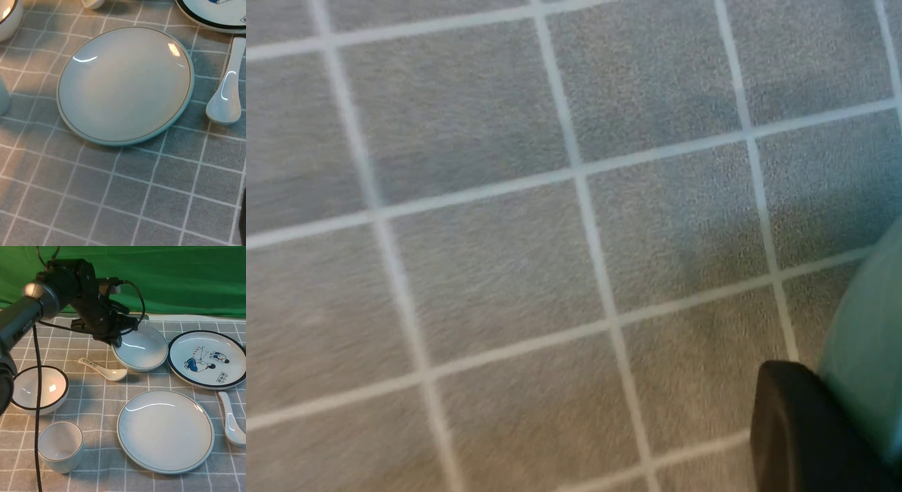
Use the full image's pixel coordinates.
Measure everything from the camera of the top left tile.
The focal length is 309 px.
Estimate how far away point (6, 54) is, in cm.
48.9
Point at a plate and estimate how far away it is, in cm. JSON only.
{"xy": [124, 85], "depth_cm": 41.5}
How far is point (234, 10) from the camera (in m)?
0.44
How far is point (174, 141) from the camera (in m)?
0.38
